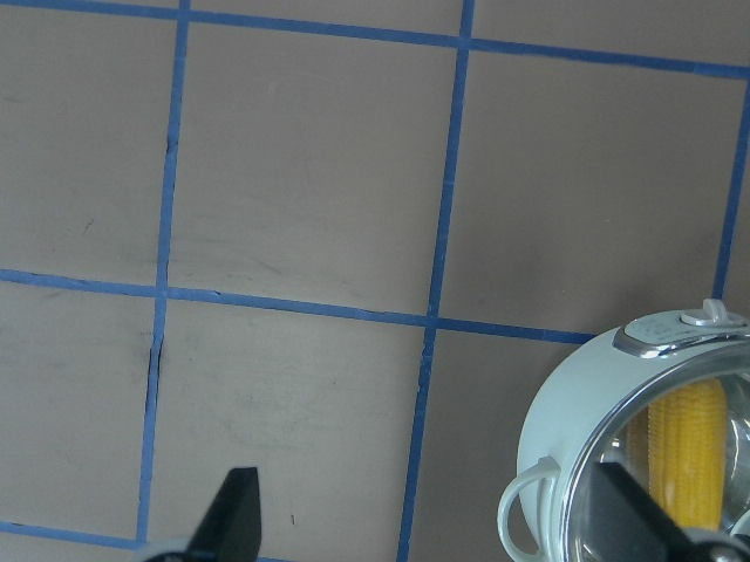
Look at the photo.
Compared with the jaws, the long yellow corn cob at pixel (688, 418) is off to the right.
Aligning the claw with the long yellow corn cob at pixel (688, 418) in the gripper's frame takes 21 centimeters right and 6 centimeters down.
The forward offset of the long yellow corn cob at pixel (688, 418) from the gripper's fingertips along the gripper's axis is 22 centimeters.
